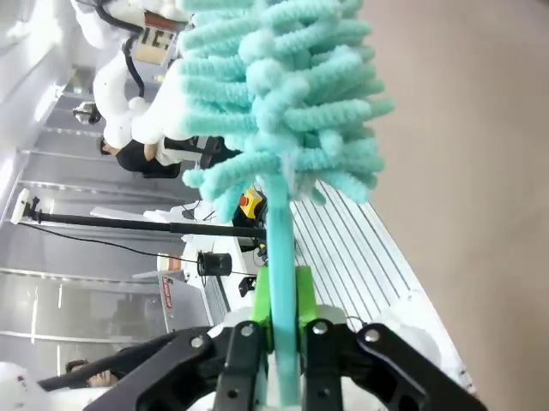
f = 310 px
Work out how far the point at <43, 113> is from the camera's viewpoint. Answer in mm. about 3616 millimeters
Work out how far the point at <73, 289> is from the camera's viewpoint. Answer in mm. about 2406 millimeters
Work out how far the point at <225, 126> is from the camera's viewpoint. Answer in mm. about 104 millimeters
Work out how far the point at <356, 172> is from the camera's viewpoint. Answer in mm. about 112 millimeters
